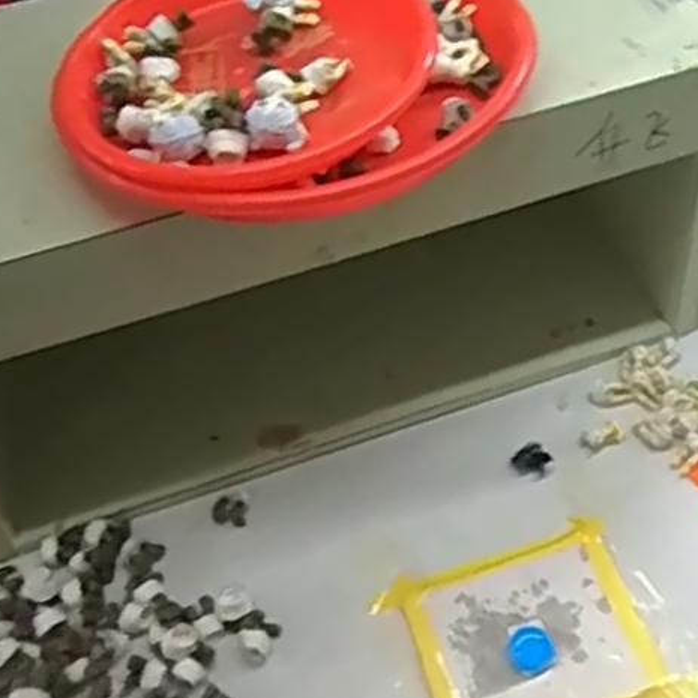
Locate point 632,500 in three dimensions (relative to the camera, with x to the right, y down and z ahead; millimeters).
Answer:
(215, 114, 716)

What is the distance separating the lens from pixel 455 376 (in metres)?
0.83

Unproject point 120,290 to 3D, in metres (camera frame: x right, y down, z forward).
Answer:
(-0.137, -0.036, 0.585)

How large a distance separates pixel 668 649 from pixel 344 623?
0.22 metres

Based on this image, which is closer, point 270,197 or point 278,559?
point 270,197

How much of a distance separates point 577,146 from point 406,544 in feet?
1.03

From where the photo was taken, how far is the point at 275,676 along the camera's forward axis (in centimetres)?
67.4

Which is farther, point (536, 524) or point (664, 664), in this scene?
point (536, 524)

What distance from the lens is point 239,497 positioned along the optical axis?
76.7 centimetres

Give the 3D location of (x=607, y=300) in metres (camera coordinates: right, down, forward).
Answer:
(0.224, -0.042, 0.810)

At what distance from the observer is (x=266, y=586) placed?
2.327ft

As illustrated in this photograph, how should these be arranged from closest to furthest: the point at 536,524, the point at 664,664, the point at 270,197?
the point at 270,197, the point at 664,664, the point at 536,524

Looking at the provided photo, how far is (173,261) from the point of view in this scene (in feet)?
1.89

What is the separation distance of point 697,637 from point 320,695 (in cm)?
25.7

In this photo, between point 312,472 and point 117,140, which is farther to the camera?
point 312,472

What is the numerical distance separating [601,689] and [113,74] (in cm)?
50.3

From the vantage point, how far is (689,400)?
0.74 metres

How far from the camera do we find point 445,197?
593mm

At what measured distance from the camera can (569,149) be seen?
0.60 m

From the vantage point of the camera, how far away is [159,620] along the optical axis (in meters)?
0.70

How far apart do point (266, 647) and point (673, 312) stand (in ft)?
1.41

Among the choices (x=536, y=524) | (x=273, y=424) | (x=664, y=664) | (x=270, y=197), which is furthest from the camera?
(x=273, y=424)

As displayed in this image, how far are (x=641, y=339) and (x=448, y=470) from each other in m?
0.20
